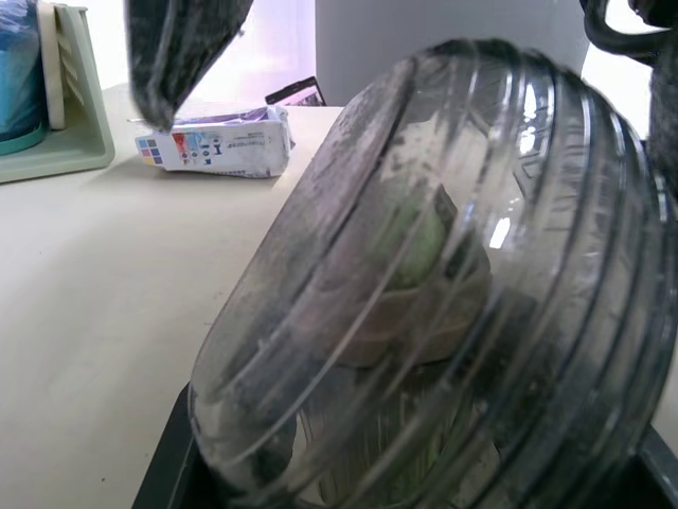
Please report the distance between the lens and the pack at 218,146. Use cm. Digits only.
35.9
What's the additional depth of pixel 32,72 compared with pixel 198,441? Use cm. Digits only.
33.9
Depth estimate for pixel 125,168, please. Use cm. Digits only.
40.1
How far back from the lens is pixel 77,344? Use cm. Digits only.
20.0
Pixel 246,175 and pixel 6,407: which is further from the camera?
pixel 246,175
